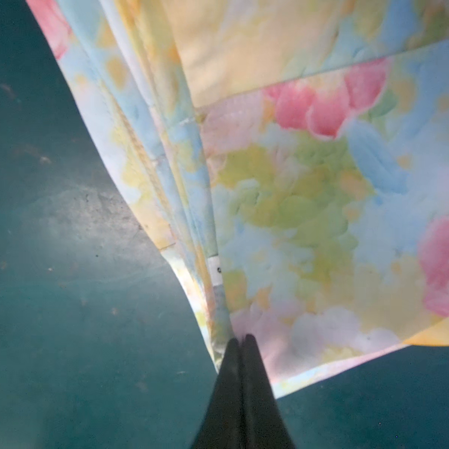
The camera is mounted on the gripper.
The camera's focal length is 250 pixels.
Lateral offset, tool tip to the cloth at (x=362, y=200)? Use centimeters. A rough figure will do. 5 to the right
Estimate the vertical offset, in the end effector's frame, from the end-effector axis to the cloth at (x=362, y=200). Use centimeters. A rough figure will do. 5 up
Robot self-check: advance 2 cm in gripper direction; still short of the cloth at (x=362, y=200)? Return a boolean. True
